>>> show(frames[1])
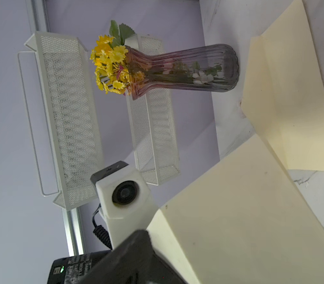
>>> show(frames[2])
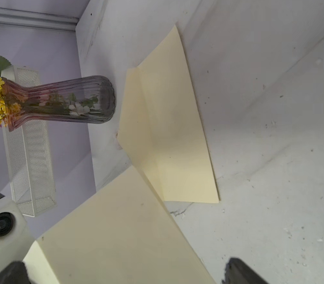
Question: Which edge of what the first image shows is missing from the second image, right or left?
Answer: left

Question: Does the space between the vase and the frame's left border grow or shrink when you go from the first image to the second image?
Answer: shrink

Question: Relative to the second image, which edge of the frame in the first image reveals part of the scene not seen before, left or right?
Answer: left

